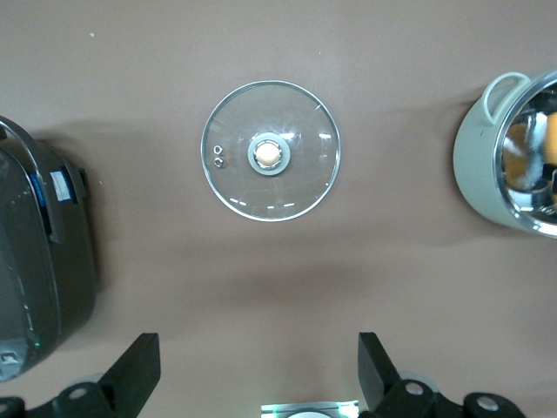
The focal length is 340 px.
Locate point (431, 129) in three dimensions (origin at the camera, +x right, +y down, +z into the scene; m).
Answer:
(0.256, -0.143, 0.573)

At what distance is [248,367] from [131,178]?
0.419 meters

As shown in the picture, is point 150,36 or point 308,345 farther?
point 308,345

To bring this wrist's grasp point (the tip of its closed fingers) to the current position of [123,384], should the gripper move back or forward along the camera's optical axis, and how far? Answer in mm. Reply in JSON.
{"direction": "back", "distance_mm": 49}

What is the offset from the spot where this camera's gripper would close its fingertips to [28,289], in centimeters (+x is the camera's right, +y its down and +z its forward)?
(-33.9, 4.4, 29.7)

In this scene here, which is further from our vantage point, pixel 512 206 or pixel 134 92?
pixel 134 92

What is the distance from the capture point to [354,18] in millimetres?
545

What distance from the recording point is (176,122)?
577 mm

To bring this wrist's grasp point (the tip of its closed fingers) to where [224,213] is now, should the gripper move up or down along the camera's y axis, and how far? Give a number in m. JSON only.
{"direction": "up", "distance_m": 0.060}

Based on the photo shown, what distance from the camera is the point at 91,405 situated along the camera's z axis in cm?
9.7

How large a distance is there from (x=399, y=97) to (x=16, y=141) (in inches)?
23.12

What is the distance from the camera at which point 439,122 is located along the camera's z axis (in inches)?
22.49

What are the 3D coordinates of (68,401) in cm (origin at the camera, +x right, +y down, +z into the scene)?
(-6.3, 5.6, 9.9)

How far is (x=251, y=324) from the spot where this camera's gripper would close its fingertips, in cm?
49.9

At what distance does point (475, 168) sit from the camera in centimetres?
50.3

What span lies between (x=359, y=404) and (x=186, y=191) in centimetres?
53.2

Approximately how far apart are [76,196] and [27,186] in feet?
0.255

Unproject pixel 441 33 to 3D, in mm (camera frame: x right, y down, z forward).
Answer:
(263, -293, 547)

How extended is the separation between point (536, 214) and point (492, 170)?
0.113 meters

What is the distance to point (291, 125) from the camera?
57.5cm

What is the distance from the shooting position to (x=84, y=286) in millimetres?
554

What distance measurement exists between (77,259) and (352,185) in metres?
0.472

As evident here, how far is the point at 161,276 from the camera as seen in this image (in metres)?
0.625

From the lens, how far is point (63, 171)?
519mm
